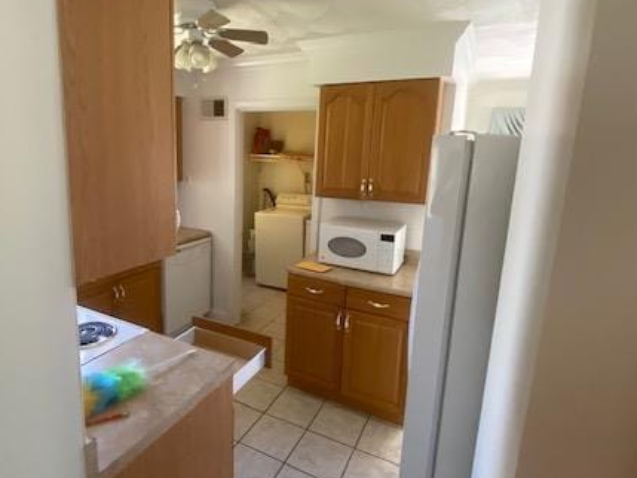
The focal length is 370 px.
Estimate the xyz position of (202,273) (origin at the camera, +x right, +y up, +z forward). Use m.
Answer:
(-1.13, -0.33, 3.41)

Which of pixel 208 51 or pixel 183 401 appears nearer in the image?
pixel 183 401

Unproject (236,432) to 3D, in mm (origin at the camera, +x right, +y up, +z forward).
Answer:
(-521, -1185, 2265)

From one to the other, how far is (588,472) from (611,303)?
0.20 metres

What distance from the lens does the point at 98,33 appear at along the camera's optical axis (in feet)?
2.26

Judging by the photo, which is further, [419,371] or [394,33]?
[394,33]

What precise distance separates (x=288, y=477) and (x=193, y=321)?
143 centimetres

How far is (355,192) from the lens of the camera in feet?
8.57

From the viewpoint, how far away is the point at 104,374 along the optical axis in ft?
3.56

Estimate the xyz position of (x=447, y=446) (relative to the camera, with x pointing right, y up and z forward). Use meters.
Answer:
(0.40, -0.67, 1.28)

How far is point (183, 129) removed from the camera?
335 cm

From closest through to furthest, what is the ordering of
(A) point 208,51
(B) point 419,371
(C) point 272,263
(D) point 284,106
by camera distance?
(B) point 419,371 → (A) point 208,51 → (D) point 284,106 → (C) point 272,263

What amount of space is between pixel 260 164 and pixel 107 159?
4453mm

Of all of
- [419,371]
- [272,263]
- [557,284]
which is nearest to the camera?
[557,284]

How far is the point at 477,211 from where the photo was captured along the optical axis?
113cm

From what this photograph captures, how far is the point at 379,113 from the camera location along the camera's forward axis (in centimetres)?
245

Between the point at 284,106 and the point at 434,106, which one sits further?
the point at 284,106

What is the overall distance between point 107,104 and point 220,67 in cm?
275

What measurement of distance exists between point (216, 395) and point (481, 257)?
3.16ft

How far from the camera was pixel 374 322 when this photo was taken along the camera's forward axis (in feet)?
7.66

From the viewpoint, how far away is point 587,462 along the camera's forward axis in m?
0.46

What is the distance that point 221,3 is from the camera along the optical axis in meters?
1.90

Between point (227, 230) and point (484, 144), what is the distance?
106 inches
